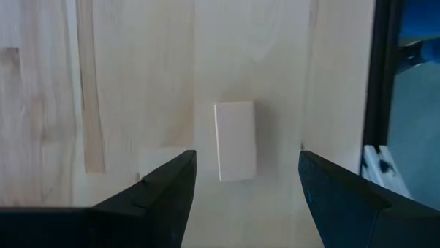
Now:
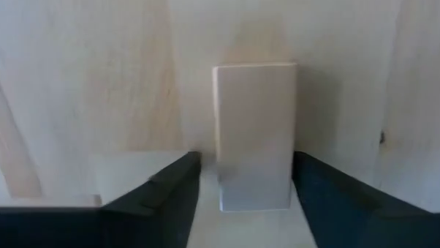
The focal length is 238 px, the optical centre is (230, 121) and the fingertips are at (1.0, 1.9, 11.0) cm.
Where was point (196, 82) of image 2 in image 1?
[205, 111]
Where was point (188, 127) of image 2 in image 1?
[199, 135]
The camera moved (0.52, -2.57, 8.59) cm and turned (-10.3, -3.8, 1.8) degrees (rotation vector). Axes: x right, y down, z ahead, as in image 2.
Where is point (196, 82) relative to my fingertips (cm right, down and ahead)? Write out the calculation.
Same point in image 1: (205, 111)
Lens distortion: small, but the parallax is too slight for a reliable depth
Depth: about 9.4 cm
Right of the camera = (x - centre x) * depth / focal length = (196 - 230) * 9.4 / 238 = -1.3 cm
Down from the camera = (y - centre y) * depth / focal length = (82 - 121) * 9.4 / 238 = -1.5 cm
From the fingertips = (right, down, depth) - fingertips = (-1.3, -1.5, 9.4) - (1.0, 1.9, 11.0) = (-2.3, -3.4, -1.6) cm
If I closed now, would that point be between the fingertips? no
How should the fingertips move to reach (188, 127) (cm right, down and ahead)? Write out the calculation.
Same point in image 1: (199, 135)
Lens distortion: small
With the camera's turn undone = (199, 135) rotated by (10.3, 3.8, -1.8) degrees = (215, 93)
Disparity in y = 93 - 127 = -34 px
Pixels from centre = 93 - 121 = -28 px
Depth = (focal length * move down - pixels from centre * move ahead) / disparity = (238 * (-2.57) - (-28) * 8.59) / (-34) = (-611.66 - (-240.52)) / (-34) = -371.14 / (-34) = 10.9 cm
Right of the camera = (x - centre x) * depth / focal length = (188 - 230) * 10.9 / 238 = -1.9 cm
Down from the camera = (y - centre y) * depth / focal length = (127 - 121) * 10.9 / 238 = 0.3 cm
From the fingertips = (right, down, depth) - fingertips = (-1.9, 0.3, 10.9) - (1.0, 1.9, 11.0) = (-2.9, -1.6, -0.1) cm
If I closed now, would that point be between the fingertips? maybe
